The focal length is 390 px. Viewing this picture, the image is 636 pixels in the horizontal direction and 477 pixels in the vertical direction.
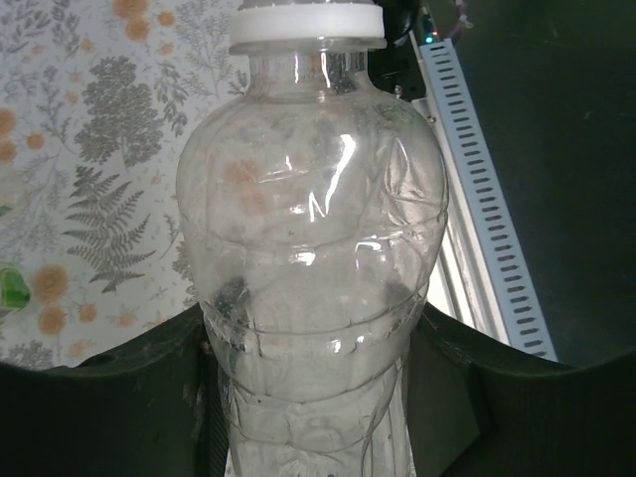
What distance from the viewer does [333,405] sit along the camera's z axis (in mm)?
80

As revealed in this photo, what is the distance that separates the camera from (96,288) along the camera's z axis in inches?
16.44

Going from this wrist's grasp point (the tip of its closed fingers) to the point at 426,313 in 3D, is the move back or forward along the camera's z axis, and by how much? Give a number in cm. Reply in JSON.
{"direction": "back", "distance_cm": 4.3}

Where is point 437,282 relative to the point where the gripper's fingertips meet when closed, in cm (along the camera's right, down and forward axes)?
(12.8, 2.7, 25.7)

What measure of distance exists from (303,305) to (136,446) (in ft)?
0.120

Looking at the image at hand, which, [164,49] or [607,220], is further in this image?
[164,49]

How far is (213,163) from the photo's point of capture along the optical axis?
7.7cm

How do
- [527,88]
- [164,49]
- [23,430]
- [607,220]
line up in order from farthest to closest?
[164,49] > [527,88] > [607,220] > [23,430]

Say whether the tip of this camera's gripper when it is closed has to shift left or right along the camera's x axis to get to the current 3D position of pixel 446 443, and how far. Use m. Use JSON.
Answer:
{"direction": "right", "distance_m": 0.025}

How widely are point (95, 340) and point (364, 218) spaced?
0.426 m

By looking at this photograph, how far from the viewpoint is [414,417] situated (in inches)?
4.14

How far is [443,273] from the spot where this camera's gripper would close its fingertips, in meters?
0.292

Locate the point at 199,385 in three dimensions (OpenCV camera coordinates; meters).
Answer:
(-0.027, 0.034, 0.090)

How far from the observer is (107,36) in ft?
1.614

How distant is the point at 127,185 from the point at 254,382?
42.7 centimetres

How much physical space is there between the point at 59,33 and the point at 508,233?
601 millimetres

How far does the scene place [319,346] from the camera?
72mm

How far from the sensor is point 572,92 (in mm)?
449

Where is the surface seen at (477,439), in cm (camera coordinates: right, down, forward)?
(2.7, 3.3, 6.3)

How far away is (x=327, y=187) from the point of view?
0.223 ft

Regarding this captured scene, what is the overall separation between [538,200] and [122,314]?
464 mm

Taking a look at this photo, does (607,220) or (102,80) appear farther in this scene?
(102,80)

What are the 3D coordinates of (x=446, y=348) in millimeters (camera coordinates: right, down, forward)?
(28, 23, 81)

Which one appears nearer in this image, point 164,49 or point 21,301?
point 21,301

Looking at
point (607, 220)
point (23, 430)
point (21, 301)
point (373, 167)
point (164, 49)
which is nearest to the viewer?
point (23, 430)

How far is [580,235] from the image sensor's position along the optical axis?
0.412 metres
